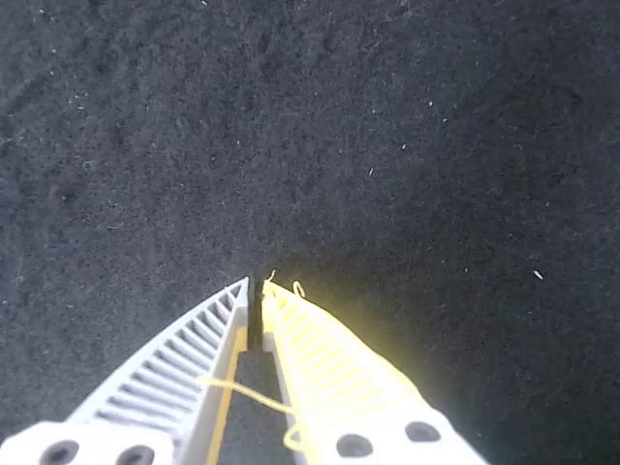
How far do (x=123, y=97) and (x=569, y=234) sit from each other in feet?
0.50

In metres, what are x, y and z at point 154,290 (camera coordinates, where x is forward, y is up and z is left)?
(0.147, -0.021, 0.047)

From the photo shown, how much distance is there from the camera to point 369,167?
14.2cm

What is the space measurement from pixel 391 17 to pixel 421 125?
0.124 ft

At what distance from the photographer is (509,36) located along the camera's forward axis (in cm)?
14.2

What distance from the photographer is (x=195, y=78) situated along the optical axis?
0.494ft

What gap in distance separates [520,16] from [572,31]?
0.02 m

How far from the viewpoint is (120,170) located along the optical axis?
5.91 inches

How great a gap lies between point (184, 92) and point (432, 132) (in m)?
0.08

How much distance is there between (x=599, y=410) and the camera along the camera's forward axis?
13.1cm

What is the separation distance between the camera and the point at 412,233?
139 millimetres

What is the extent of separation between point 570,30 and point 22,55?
0.613 ft

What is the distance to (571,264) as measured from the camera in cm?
13.4

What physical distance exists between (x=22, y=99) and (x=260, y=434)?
141mm

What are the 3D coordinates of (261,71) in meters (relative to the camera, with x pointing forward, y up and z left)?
(0.149, 0.052, 0.012)

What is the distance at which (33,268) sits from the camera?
15.1cm

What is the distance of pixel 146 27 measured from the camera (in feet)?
0.51

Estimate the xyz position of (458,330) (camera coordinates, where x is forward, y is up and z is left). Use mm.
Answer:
(138, -33, -51)
